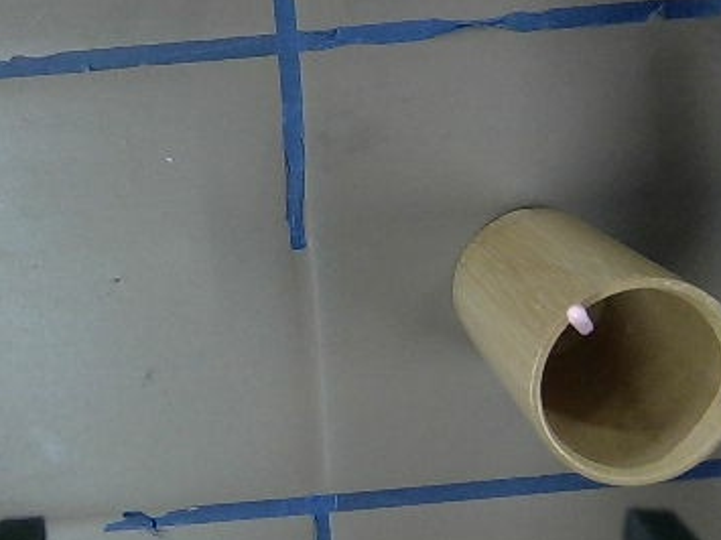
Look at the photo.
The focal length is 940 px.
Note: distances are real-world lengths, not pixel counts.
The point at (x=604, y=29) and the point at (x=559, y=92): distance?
That's roughly 3.6 cm.
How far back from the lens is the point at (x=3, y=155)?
43.5 cm, roughly.
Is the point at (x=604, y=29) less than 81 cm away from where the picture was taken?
yes
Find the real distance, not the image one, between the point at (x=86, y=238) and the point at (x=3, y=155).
The distance is about 5.7 cm.
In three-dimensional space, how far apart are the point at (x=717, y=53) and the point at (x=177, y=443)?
roughly 33.0 cm
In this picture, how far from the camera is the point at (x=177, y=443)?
I'd say 48.5 cm.
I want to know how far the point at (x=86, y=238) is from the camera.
Roughly 45.1 cm from the viewpoint.
